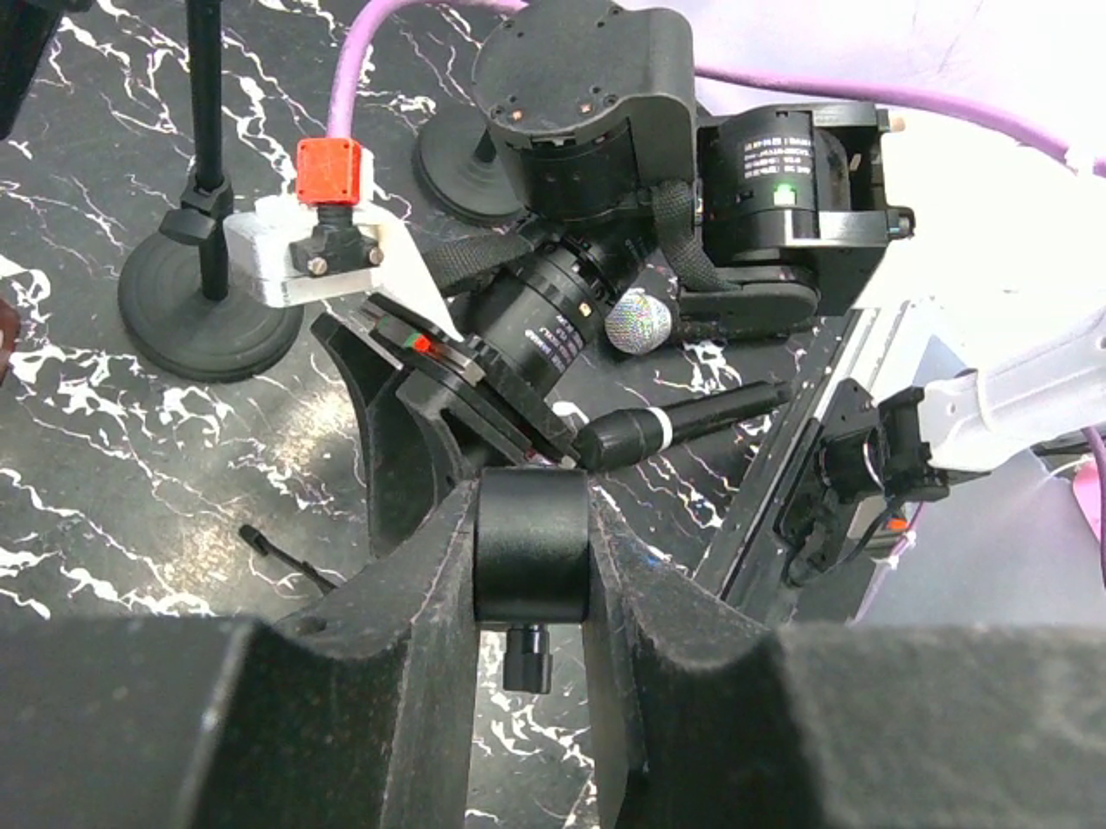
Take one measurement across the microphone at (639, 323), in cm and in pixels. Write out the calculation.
Physical span ≈ 4.9 cm
Edges: (622, 349), (656, 299)
Span in the image = sqrt((656 - 622)^2 + (349 - 299)^2) = 60 px
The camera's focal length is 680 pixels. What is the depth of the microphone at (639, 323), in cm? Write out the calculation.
Depth = focal length * physical span / span in the image = 680 * 4.9 / 60 = 55.5 cm
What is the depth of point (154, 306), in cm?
43.2
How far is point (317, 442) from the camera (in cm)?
46.9
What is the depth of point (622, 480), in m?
0.560
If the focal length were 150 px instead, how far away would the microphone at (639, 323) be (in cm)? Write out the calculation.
Depth = focal length * physical span / span in the image = 150 * 4.9 / 60 = 12.2 cm
